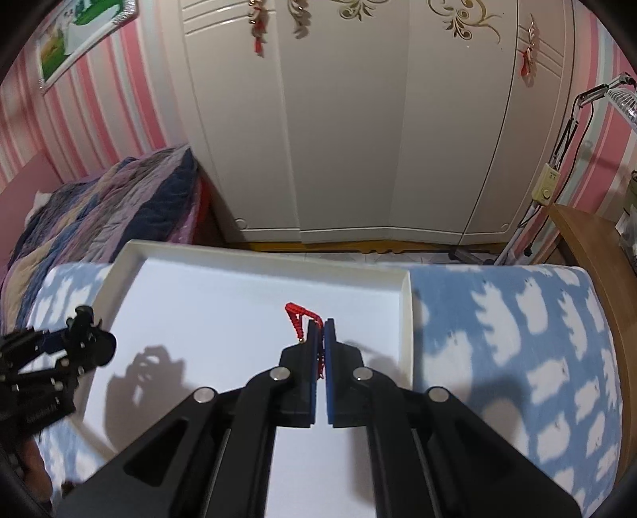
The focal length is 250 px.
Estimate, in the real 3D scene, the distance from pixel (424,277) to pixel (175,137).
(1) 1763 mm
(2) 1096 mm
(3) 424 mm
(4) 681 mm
1
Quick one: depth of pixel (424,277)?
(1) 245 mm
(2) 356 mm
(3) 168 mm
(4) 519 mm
1
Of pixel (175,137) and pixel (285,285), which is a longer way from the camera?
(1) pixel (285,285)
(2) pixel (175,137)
2
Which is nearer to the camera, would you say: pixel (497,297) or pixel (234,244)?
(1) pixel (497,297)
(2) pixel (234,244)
1
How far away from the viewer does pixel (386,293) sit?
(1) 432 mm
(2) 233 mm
2
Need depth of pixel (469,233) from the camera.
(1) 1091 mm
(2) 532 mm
1
